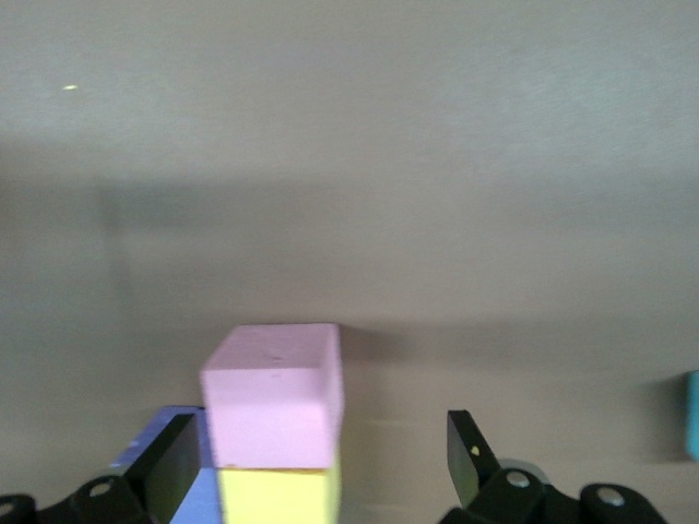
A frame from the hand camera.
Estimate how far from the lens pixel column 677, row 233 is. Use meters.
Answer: 0.238 meters, roughly.
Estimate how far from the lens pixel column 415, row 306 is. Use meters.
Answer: 0.259 meters, roughly.
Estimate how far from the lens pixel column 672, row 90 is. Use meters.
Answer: 0.220 meters, roughly.
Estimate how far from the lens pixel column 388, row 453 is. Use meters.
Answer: 0.287 meters, roughly.
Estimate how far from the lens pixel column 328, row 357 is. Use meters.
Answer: 0.229 meters, roughly.
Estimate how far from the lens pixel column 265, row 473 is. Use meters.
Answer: 0.214 meters, roughly.
